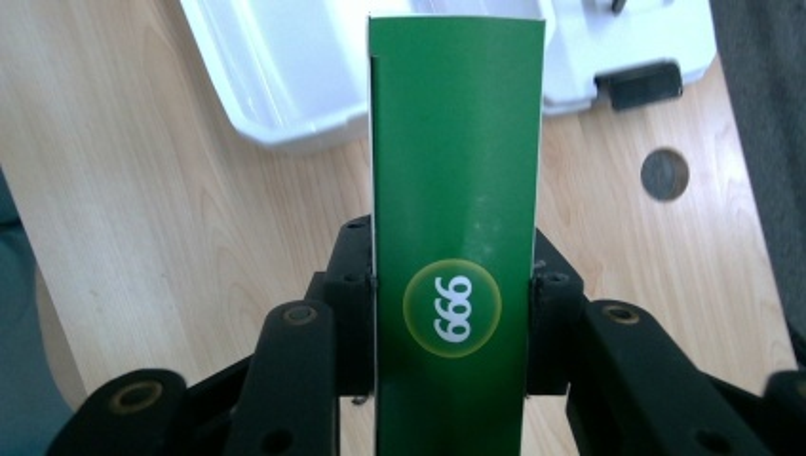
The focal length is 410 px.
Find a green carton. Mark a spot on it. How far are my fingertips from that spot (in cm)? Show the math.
Where the fingertips would meet: at (435, 251), depth ~ 11.2 cm
Green carton: at (457, 65), depth ~ 7.0 cm
Ahead = object depth - fingertip depth = 7.0 - 11.2 = -4.2 cm
Right of the fingertips ~ 0.0 cm
Down from the fingertips ~ -3.4 cm
Distance = sqrt(ahead**2 + right**2 + down**2) = sqrt((-4.2)**2 + 0.0**2 + (-3.4)**2) = 5.4 cm
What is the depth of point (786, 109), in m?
1.035
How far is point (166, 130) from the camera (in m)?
0.310
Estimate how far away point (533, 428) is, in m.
0.362
